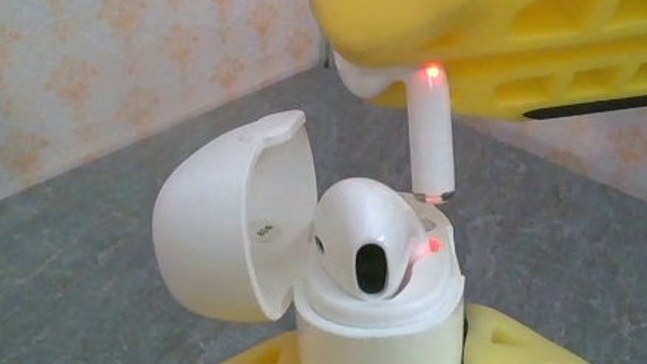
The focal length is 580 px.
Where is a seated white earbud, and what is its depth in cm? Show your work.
Pixel: (370, 233)
Edges: (318, 206), (408, 267)
Span in pixels = sqrt((408 - 318)**2 + (267 - 206)**2) = 109 px
Physical span ~ 1.3 cm
Distance = focal length * physical span / span in pixels = 580 * 1.3 / 109 = 6.9 cm
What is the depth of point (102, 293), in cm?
50.7
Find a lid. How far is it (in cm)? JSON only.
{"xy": [232, 216], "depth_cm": 6.2}
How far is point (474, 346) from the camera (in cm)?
7.5
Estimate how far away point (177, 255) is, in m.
0.063
